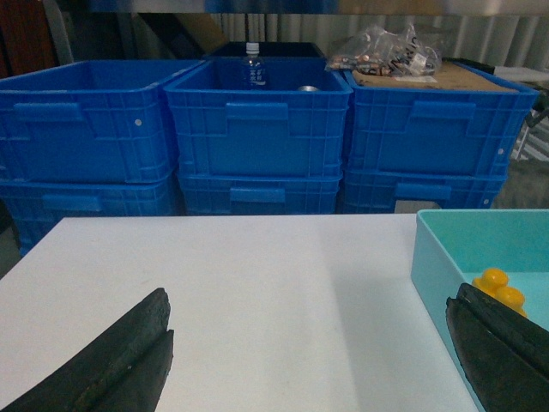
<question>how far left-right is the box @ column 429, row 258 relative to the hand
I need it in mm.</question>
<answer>166 mm to the right</answer>
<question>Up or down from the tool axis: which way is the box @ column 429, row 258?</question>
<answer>down</answer>
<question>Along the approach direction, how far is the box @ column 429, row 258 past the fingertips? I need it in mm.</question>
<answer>250 mm</answer>
